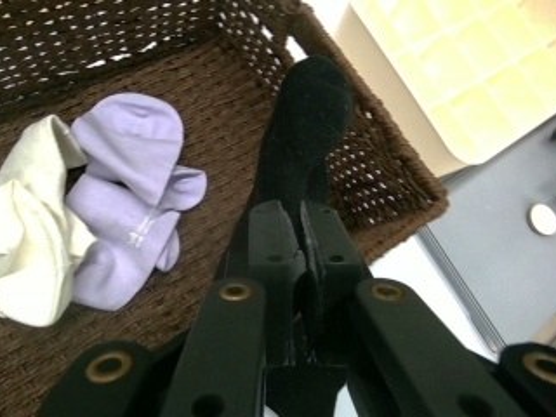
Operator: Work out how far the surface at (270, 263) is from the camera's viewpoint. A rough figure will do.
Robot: 3 in
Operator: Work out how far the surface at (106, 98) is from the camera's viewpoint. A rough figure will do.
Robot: 12 in
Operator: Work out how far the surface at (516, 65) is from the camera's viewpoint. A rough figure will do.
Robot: 18 in
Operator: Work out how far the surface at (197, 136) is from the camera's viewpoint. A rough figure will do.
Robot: 13 in
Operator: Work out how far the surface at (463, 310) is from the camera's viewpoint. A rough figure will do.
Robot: 15 in
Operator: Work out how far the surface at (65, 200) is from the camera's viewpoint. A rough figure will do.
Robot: 11 in
